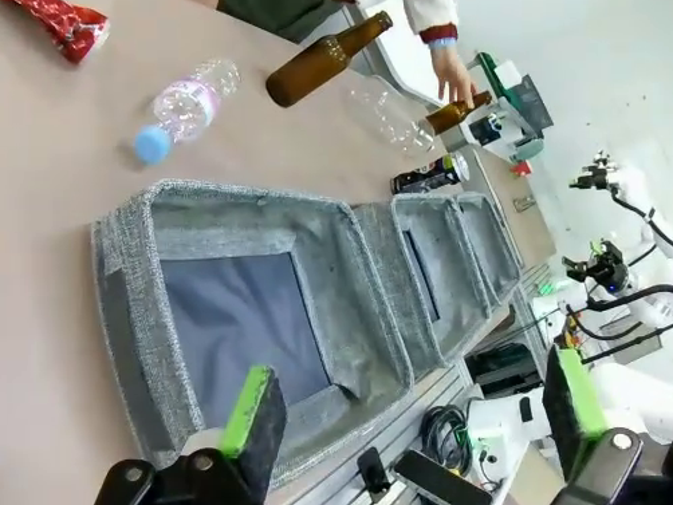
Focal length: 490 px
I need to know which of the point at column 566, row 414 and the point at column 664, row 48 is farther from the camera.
The point at column 664, row 48.
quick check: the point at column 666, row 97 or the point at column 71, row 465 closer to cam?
The point at column 71, row 465.
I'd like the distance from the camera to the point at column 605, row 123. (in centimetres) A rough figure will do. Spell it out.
Two hundred eighty-six centimetres.
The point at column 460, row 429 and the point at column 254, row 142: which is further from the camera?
The point at column 460, row 429.
